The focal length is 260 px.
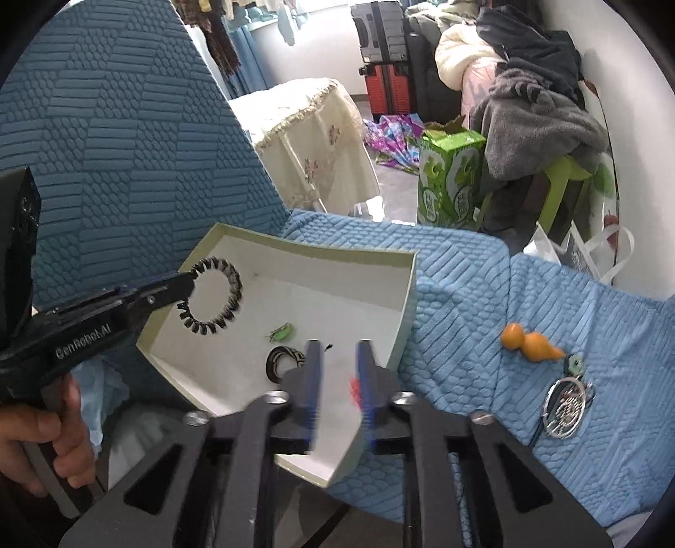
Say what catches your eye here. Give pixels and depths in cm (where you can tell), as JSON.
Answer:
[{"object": "orange gourd-shaped pendant", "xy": [530, 342], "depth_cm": 20.3}, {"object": "round silver metal pendant", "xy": [565, 409]}, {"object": "darker blue backrest", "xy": [127, 148]}, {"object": "light blue quilted sofa seat", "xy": [464, 274], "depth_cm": 29.2}]

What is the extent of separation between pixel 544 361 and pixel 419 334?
6.10 inches

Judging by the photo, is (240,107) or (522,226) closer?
(240,107)

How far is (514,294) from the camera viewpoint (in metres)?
0.252

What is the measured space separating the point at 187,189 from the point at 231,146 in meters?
0.089

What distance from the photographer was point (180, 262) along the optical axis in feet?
0.914

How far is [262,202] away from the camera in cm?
37.6

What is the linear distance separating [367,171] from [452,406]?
0.722 meters

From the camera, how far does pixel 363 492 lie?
18.6 centimetres

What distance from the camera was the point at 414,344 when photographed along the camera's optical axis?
0.261 meters

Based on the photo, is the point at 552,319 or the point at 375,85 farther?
the point at 375,85

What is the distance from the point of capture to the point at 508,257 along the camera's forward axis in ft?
0.940

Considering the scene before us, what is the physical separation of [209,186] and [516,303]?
40.3 centimetres

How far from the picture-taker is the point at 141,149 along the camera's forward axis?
0.644 ft

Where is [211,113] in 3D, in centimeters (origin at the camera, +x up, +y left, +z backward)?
(21.7, 16.0, -25.5)

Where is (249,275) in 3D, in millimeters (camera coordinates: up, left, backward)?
(9, 125, -362)

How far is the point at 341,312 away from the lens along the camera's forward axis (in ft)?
0.988

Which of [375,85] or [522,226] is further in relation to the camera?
[375,85]
